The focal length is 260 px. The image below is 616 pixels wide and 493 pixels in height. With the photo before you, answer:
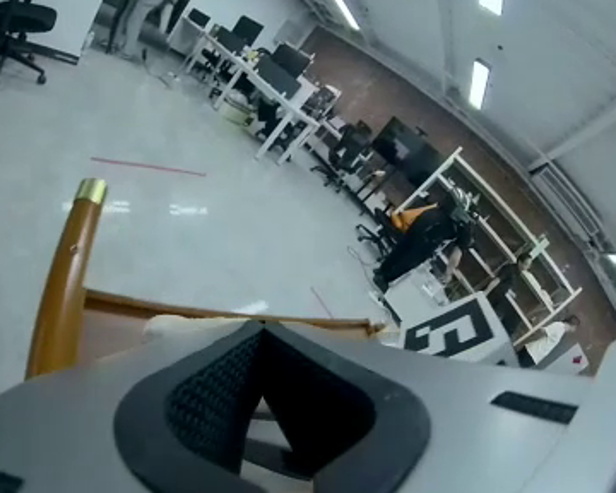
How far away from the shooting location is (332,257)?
2.56 m

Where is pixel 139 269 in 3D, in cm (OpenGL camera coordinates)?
(-73.7, -12.7, -100.8)

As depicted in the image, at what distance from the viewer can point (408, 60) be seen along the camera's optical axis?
421.5 cm

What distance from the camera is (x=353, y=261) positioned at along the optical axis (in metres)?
2.87

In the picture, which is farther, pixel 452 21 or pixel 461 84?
pixel 461 84

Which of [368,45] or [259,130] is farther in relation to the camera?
[368,45]

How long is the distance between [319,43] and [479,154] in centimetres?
415.3

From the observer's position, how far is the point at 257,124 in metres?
3.65

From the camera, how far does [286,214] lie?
247.0cm

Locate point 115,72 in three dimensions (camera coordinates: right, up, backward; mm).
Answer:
(-1942, 1751, -1802)

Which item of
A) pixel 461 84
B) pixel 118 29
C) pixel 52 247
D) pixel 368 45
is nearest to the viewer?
pixel 52 247

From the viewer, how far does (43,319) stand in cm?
11.6

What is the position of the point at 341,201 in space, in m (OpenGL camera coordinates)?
(0.556, 0.729, -4.224)

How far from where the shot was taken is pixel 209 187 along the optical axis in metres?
1.82

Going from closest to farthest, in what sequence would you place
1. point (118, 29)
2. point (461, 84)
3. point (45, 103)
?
point (45, 103) < point (118, 29) < point (461, 84)

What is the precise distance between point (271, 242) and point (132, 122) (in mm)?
1475

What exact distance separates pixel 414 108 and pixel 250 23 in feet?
10.91

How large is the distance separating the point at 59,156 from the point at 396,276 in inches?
118.36

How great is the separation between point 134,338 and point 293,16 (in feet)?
21.54

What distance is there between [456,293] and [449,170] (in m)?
2.05

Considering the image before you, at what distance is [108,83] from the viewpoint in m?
1.61

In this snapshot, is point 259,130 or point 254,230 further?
point 259,130

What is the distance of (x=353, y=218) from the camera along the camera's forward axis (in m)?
4.03
